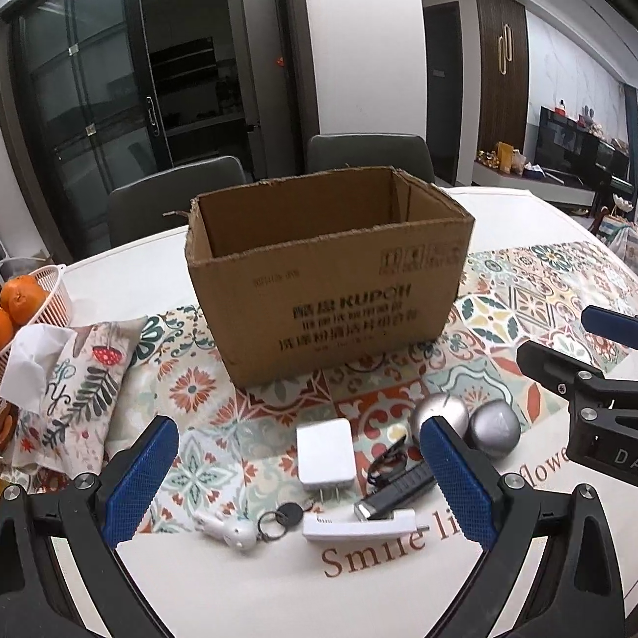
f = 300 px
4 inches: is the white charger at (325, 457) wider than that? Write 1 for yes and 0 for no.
0
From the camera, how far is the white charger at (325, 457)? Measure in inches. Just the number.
8.5
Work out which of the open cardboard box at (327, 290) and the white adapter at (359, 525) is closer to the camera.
white adapter
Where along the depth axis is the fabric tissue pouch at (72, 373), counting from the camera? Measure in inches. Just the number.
9.7
